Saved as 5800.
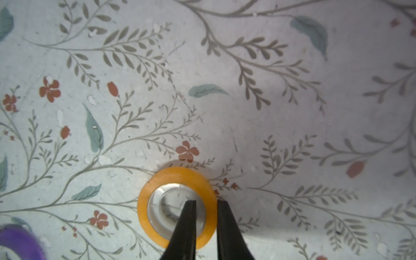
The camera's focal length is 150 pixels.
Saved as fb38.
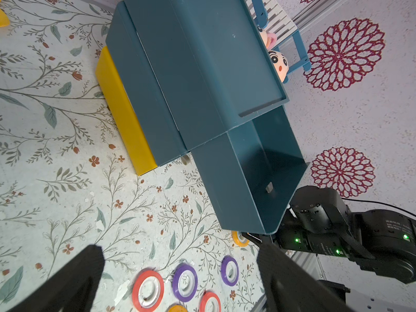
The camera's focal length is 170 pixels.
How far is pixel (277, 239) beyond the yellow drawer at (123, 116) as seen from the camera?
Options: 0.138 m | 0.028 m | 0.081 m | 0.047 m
0.138 m

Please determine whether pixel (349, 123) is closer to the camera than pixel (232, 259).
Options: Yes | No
No

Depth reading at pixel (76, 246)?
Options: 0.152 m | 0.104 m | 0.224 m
0.224 m

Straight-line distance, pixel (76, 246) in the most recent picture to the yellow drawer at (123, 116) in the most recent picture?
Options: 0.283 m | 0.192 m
0.192 m

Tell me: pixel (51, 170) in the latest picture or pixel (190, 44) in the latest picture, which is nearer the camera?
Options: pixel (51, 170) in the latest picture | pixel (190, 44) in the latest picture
pixel (190, 44) in the latest picture

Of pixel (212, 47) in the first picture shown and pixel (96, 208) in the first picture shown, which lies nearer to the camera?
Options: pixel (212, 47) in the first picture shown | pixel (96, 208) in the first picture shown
pixel (212, 47) in the first picture shown

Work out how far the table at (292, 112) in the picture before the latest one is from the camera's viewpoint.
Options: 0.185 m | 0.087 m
0.087 m

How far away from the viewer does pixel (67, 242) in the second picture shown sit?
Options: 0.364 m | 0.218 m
0.218 m

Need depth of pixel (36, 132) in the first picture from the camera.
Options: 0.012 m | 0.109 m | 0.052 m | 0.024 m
0.109 m

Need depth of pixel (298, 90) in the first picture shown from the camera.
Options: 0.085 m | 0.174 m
0.085 m

